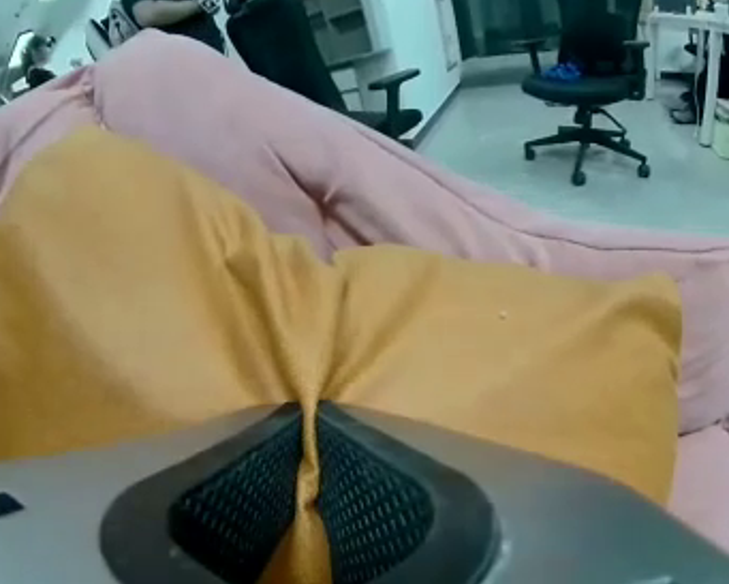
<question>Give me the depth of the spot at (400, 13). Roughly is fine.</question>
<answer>65 in</answer>
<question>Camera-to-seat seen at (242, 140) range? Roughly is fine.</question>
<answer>10 in</answer>
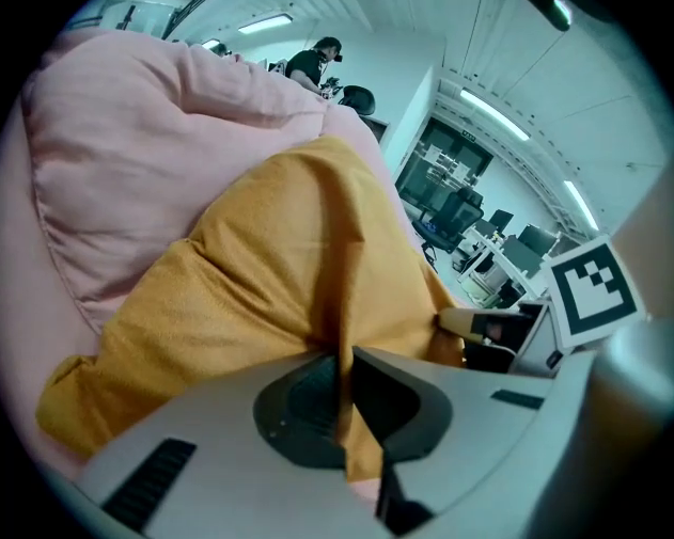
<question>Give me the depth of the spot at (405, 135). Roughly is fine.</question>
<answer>73 in</answer>
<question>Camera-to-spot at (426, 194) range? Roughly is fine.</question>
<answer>142 in</answer>
